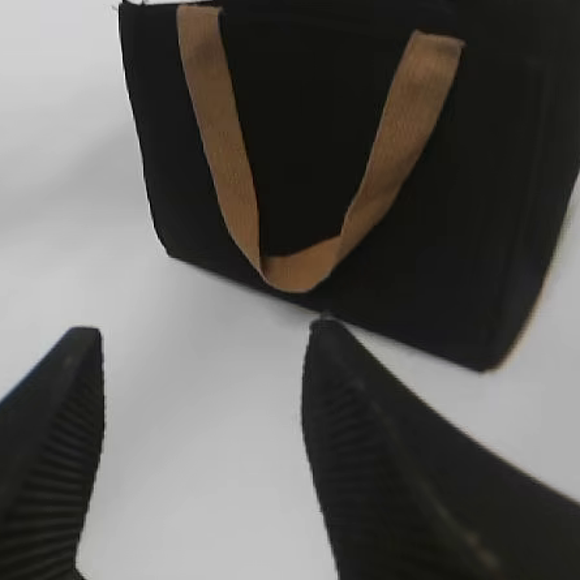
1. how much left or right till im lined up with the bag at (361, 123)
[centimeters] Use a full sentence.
The lateral shift required before the jaws line up with the bag at (361, 123) is 8.1 cm right.
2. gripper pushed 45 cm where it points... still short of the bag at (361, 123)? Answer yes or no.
No
